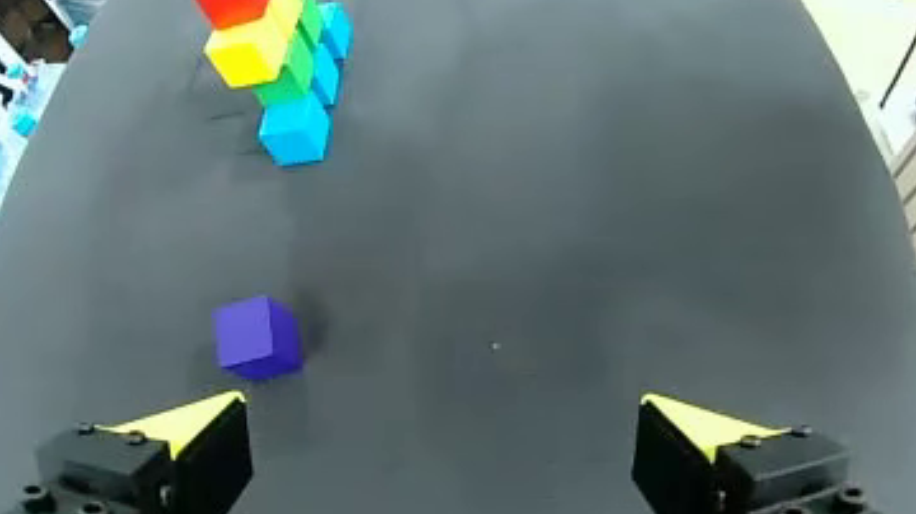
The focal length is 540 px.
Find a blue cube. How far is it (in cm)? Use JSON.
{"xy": [293, 133], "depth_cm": 29.3}
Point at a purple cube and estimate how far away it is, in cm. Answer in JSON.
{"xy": [258, 342], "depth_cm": 22.8}
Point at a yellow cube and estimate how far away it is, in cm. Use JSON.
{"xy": [248, 54], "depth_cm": 25.2}
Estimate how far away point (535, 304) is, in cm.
24.2
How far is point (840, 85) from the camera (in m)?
0.263
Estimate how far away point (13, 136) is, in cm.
110.3
